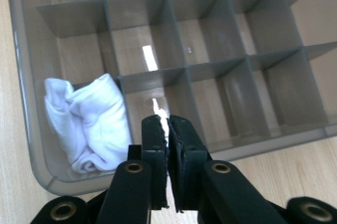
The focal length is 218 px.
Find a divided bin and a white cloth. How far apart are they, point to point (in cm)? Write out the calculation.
Divided bin: pixel (28, 100), depth ~ 14.5 cm
White cloth: pixel (86, 127), depth ~ 18.1 cm
Difference in the image plane ~ 3.5 cm
Depth difference = 18.1 - 14.5 = 3.6 cm
Straight-line distance = sqrt(difference in the image plane**2 + depth difference**2) = sqrt(3.5**2 + 3.6**2) = 5.0 cm
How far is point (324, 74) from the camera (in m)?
0.245
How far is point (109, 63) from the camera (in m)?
0.238
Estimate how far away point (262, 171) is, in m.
0.235
